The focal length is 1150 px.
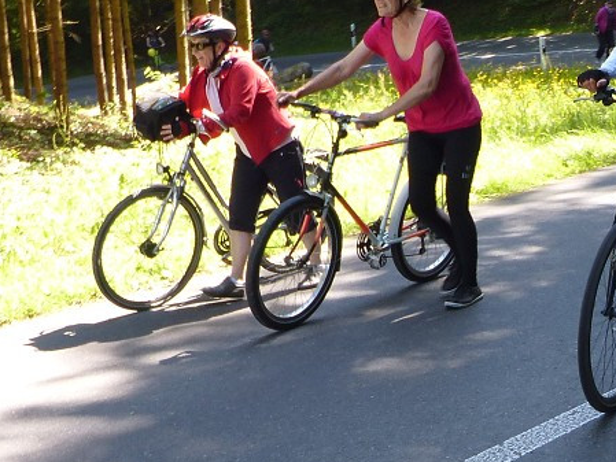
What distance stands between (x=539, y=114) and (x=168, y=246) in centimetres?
956

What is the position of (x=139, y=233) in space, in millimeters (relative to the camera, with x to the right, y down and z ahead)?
(-1027, 14, 7252)

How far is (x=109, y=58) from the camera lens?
28462 millimetres

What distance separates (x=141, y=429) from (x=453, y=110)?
8.68 feet

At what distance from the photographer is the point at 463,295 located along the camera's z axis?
681cm

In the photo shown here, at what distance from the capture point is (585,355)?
4.64 metres

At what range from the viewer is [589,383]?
471 cm

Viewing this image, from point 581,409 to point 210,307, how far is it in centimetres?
303

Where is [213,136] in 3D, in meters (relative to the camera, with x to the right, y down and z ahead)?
(-0.56, -0.57, 7.00)

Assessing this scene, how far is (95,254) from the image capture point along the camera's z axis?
7.17 metres

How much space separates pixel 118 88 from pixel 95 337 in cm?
1843

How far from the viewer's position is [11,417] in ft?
18.3

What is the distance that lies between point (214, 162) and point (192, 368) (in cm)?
769

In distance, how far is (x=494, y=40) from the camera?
39.8 m

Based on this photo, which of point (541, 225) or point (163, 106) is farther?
point (541, 225)

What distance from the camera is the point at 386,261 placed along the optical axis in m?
7.38

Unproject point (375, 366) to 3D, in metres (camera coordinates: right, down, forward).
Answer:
(0.34, 0.69, 5.85)

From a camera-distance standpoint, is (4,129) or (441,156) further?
(4,129)

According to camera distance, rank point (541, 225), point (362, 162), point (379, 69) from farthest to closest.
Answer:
1. point (379, 69)
2. point (362, 162)
3. point (541, 225)

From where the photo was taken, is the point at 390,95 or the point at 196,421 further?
the point at 390,95

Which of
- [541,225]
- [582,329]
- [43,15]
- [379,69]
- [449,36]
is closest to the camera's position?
[582,329]

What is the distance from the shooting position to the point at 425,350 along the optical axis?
6040mm

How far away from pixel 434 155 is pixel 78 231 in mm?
4378
